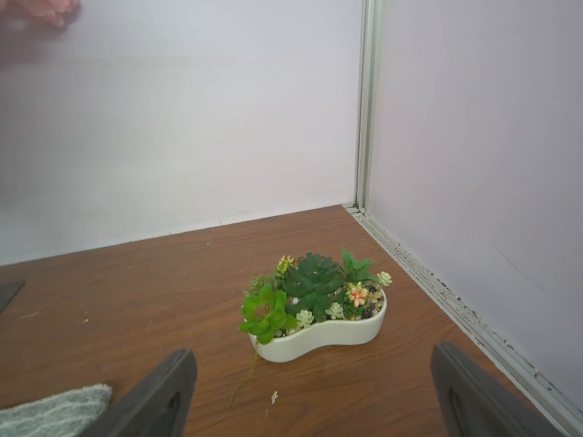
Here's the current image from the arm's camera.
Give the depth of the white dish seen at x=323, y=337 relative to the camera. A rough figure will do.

~10 inches.

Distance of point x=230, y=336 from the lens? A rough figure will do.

~12 inches.

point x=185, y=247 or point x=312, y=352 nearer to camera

Point x=312, y=352.

